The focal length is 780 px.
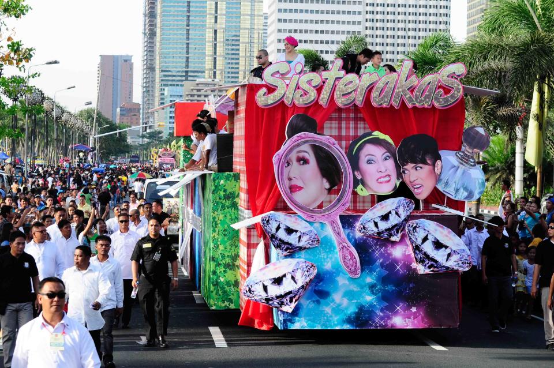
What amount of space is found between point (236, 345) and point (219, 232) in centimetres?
195

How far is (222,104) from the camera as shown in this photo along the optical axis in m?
14.1

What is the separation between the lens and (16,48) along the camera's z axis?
64.2ft

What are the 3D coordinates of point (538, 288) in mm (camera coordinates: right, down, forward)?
(4105, 1647, 12227)

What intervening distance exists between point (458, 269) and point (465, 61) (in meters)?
12.3

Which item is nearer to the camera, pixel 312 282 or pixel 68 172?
pixel 312 282

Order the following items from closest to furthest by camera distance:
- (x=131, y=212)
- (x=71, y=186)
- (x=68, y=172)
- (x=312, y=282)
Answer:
(x=312, y=282), (x=131, y=212), (x=71, y=186), (x=68, y=172)

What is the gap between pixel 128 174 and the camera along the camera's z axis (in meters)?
72.9

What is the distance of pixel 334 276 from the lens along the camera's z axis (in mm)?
10406

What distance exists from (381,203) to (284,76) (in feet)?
7.09

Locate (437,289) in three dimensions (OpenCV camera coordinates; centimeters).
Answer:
(218, 144, 1059)

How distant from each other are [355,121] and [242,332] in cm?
353

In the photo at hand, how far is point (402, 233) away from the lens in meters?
10.5

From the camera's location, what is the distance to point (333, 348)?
10.5m

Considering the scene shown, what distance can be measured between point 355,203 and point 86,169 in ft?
210

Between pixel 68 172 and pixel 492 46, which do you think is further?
pixel 68 172

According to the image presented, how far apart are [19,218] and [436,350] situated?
9007 mm

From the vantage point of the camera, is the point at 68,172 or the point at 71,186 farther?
the point at 68,172

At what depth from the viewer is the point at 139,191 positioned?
116ft

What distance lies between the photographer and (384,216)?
1041 centimetres

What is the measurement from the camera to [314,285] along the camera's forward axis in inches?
408

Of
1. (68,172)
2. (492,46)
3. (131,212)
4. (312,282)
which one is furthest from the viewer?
(68,172)

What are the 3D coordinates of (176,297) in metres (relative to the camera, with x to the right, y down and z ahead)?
(-1.91, 2.17, 14.82)
